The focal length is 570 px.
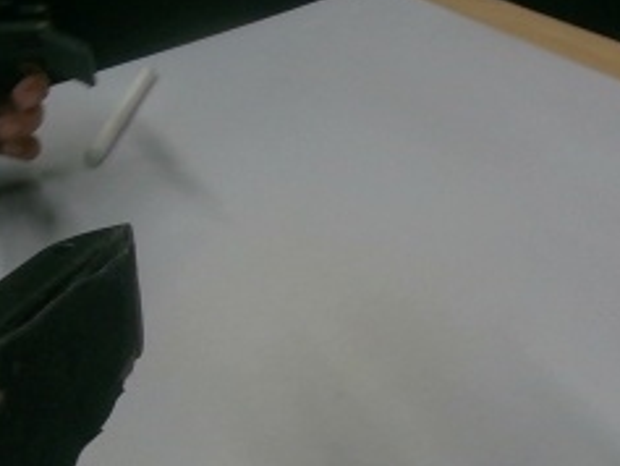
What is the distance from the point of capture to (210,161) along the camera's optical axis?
0.437m

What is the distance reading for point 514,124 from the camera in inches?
16.65

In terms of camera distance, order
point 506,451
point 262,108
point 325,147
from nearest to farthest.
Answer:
1. point 506,451
2. point 325,147
3. point 262,108

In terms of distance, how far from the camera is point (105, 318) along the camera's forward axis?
0.266 feet

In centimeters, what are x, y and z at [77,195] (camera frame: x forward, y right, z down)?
(42.7, -16.8, -2.8)

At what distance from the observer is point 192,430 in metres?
0.273

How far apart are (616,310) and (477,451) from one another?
0.111 meters

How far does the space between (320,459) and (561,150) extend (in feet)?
0.892

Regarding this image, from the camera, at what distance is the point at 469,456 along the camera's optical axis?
0.796ft

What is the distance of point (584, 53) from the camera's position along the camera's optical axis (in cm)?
52.8

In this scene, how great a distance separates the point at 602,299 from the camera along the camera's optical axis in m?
0.291

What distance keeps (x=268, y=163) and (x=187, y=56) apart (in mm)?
225

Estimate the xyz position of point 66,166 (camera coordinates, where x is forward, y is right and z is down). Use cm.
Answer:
(45.8, -18.9, -5.2)

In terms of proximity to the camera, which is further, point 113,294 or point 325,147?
point 325,147

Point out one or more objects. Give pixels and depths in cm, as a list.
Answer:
- short white stick (119, 119): 48.6 cm

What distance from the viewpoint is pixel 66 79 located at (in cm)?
56.7

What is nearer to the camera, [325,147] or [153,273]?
[153,273]

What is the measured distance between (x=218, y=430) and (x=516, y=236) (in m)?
0.199
